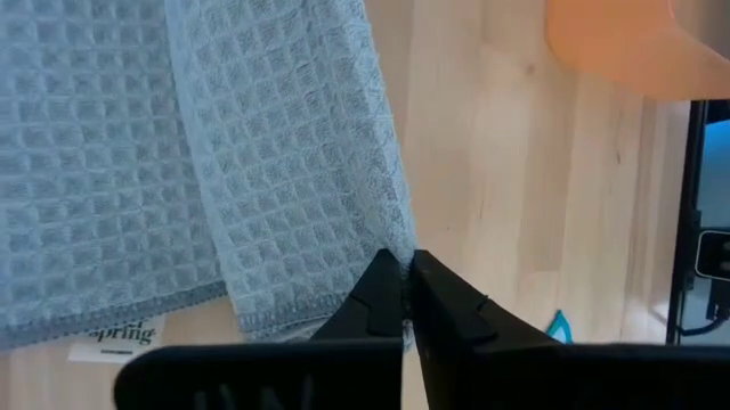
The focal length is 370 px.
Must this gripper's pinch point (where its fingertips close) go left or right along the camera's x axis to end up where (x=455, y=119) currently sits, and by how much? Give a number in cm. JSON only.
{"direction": "right", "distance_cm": 3.5}

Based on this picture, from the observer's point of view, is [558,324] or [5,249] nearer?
[5,249]

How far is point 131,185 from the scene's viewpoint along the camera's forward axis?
117 mm

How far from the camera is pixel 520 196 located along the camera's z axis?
0.226 metres

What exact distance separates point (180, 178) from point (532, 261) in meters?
0.208

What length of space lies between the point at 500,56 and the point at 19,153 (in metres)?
0.211

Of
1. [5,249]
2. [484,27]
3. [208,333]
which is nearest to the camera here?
[5,249]

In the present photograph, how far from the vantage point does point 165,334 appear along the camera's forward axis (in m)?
0.129

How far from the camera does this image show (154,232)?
12.1 centimetres

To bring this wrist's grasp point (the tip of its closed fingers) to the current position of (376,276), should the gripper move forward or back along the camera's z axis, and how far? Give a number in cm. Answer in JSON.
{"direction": "back", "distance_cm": 2.3}

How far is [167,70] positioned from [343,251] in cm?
8.3

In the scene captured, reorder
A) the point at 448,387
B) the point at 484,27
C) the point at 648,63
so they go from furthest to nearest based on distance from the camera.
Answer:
the point at 648,63
the point at 484,27
the point at 448,387

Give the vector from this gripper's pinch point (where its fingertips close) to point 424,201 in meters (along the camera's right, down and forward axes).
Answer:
(0.018, -0.023, 0.076)

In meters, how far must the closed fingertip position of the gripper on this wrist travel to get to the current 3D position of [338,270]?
0.020

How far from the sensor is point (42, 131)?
0.342 feet

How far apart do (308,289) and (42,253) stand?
0.078m

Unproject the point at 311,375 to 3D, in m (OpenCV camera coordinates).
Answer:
(-0.005, 0.016, 0.035)

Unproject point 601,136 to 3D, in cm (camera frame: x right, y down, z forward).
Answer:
(17.1, -5.4, 26.8)

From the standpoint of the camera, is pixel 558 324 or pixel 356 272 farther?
pixel 558 324

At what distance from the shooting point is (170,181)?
12.2 cm

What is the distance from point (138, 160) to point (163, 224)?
0.88 inches

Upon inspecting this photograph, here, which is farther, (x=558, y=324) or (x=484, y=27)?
(x=558, y=324)

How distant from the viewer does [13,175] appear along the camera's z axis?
10.2 centimetres

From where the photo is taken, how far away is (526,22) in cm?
21.5

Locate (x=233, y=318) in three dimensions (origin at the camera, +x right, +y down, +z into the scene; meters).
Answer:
(-0.052, 0.042, 0.141)

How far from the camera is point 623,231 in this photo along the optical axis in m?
0.295

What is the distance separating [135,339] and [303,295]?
0.062 m
